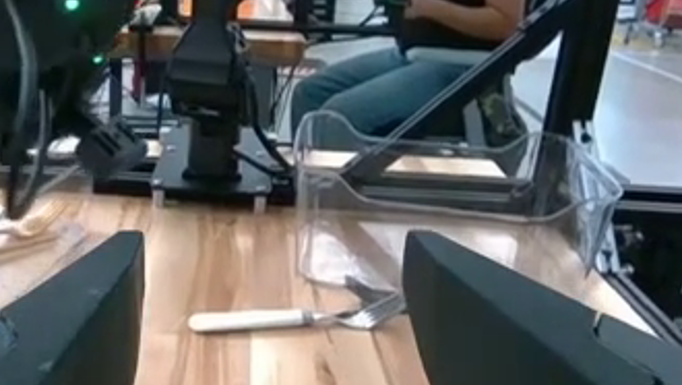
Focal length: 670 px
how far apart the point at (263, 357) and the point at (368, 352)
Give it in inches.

Approx. 3.0 in.

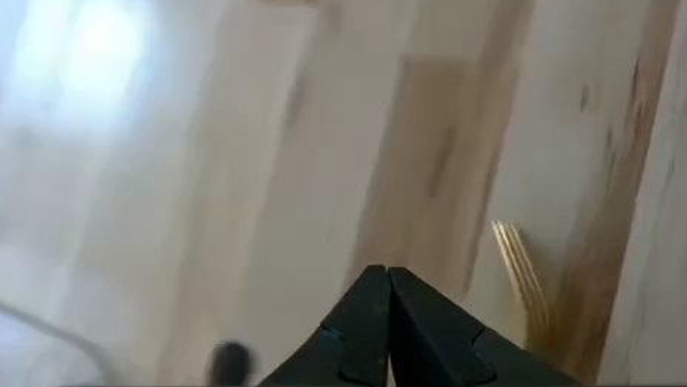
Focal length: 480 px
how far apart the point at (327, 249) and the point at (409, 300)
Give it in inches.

Approx. 4.0 in.

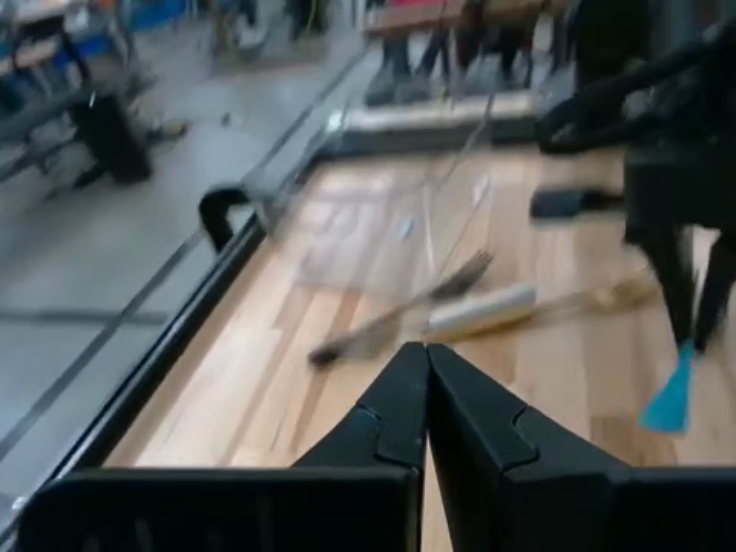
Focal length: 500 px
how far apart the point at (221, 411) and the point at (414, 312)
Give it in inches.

Approx. 6.6 in.

